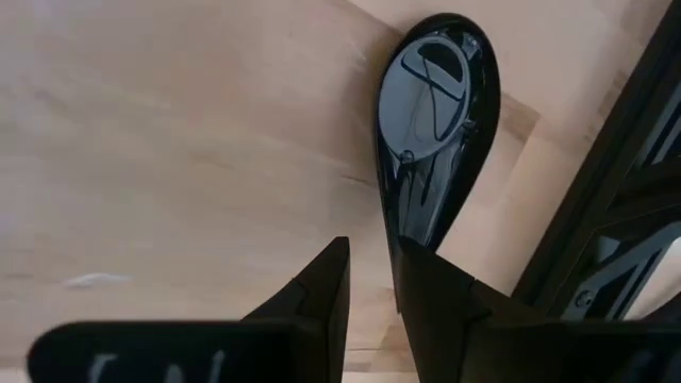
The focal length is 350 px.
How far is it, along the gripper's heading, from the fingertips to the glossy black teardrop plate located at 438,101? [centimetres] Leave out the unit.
2.4
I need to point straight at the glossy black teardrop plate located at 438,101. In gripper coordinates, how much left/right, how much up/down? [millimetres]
right 22; up 45
